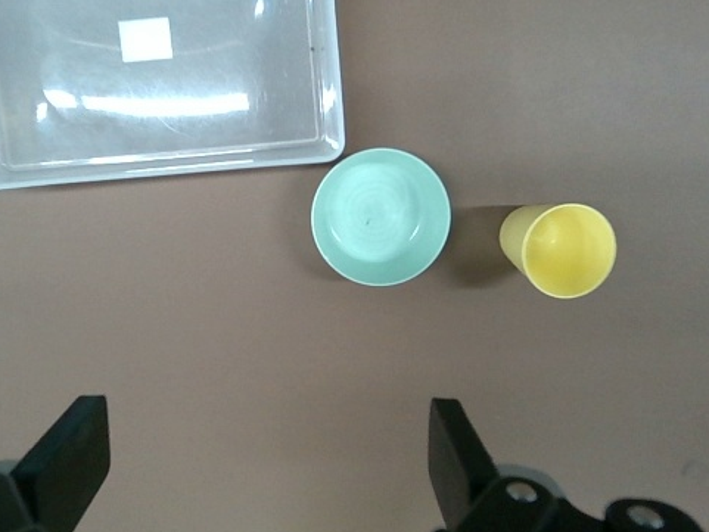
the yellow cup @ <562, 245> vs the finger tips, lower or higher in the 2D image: Higher.
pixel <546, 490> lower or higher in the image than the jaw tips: Lower.
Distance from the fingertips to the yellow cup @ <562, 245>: 16.9 in.
